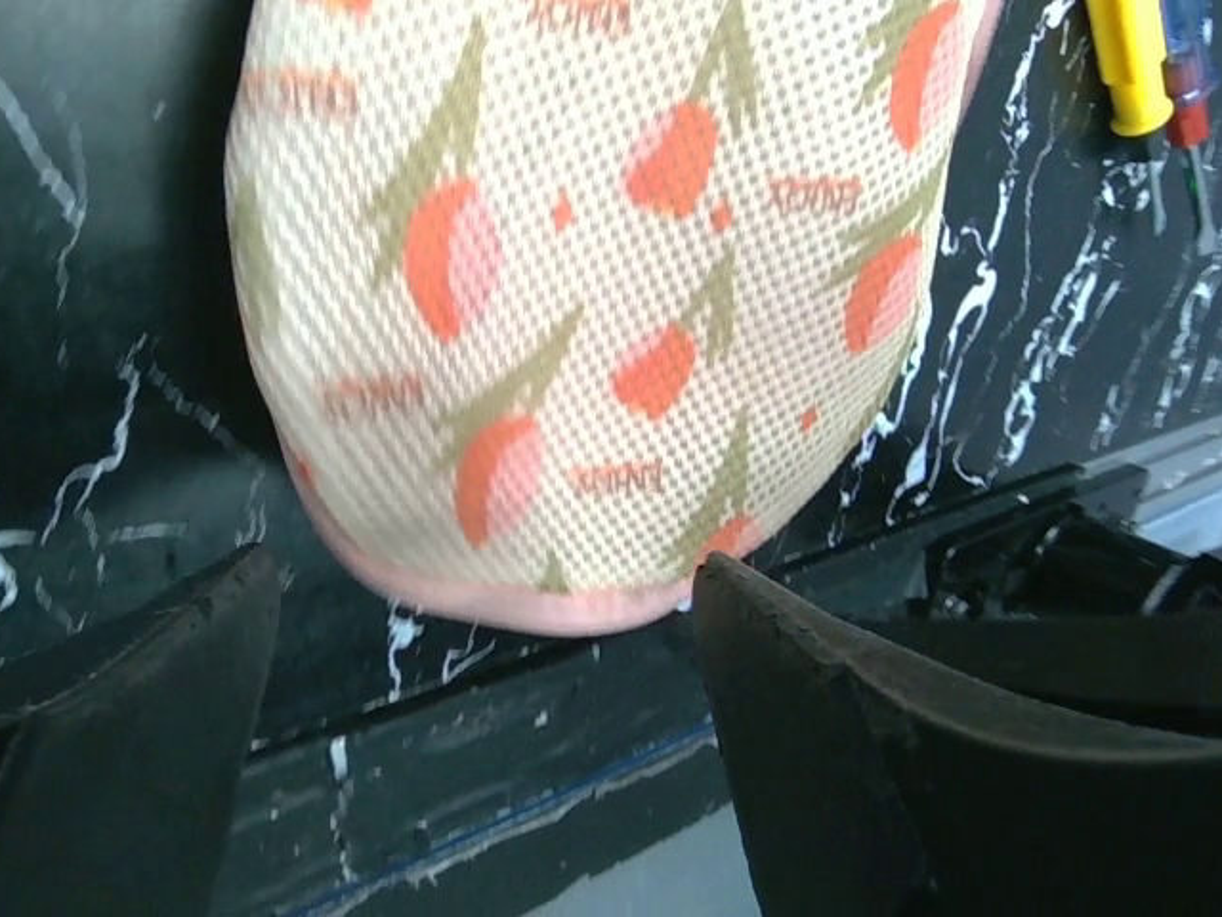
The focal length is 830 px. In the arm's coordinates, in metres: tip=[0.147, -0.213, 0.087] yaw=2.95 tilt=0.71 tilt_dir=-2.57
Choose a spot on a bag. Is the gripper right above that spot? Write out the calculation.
Bag: pixel (585, 201)
Where the gripper would land: (417, 510)
Error right in the image ≈ 0.033 m
Error up in the image ≈ 0.059 m
Image right, in the arm's axes = (cos(yaw), sin(yaw)) = (cos(2.95), sin(2.95)) = (-0.982, 0.190)
Image up, in the arm's axes = (-sin(yaw), cos(yaw)) = (-0.190, -0.982)
Move = error right × image right + error up × image up = 0.033 × (-0.982, 0.190) + 0.059 × (-0.190, -0.982) = (-0.044, -0.052) m
New position = tip + move = (0.147, -0.213) + (-0.044, -0.052) = (0.103, -0.265) m
Length of the move = √((-0.044)² + (-0.052)²) = 0.068 m
Lined up (within 0.02 m)? 0.068 ≥ 0.02, so no
